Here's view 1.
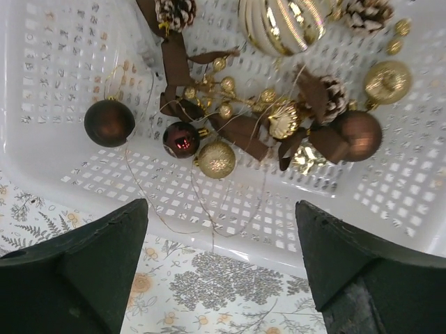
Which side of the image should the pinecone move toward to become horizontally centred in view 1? Left
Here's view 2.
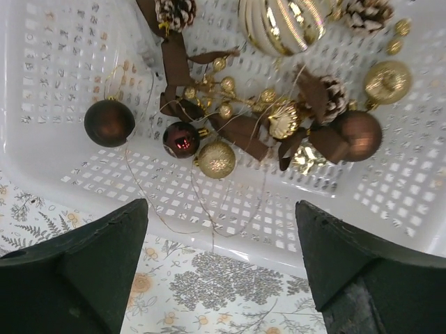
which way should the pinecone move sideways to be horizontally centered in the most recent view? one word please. Left
